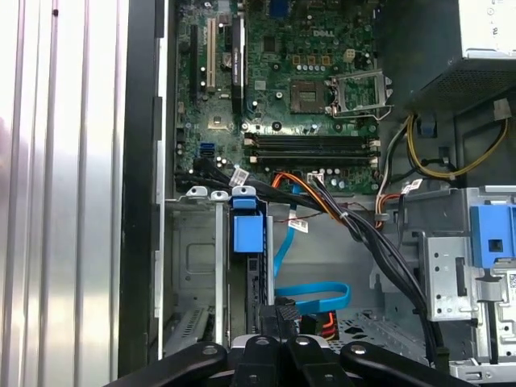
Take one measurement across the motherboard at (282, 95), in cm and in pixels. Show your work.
Real size ~ 24.8 cm
Edge pixels: (177, 93), (387, 98)
Size in the image = sqrt((387 - 177)**2 + (98 - 93)**2) = 210 px
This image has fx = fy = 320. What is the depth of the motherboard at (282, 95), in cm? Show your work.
Depth = focal length * real size / size in the image = 320 * 24.8 / 210 = 37.8 cm
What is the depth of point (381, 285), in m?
0.336
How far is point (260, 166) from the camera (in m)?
0.376
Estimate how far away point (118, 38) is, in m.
0.404
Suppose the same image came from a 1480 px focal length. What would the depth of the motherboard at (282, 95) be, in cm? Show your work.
Depth = focal length * real size / size in the image = 1480 * 24.8 / 210 = 174.8 cm
